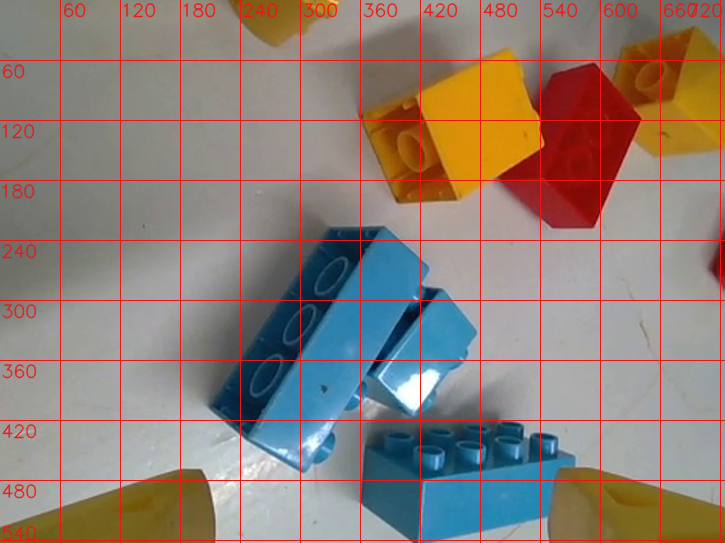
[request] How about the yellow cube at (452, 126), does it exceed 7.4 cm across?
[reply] Nope.
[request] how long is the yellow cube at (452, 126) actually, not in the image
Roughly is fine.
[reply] 5 cm.
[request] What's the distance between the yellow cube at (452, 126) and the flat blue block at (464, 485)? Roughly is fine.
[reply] 10 cm.
